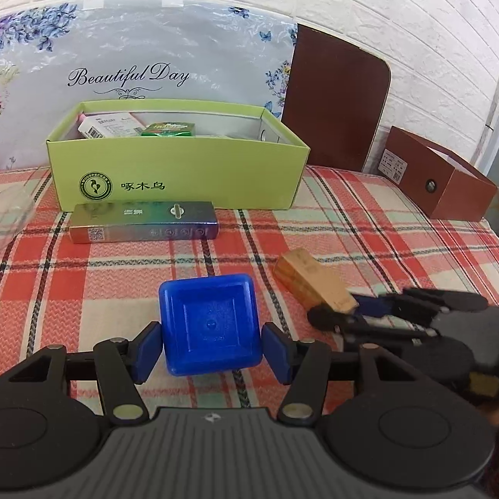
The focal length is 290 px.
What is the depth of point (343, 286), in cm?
23.3
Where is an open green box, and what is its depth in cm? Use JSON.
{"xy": [177, 167], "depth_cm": 27.5}
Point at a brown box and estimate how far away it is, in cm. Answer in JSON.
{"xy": [440, 186], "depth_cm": 36.5}
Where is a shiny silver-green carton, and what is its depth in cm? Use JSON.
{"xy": [144, 226], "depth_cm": 26.0}
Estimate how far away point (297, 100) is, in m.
0.390
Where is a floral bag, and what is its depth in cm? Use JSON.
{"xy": [134, 58], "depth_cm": 30.7}
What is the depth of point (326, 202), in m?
0.376
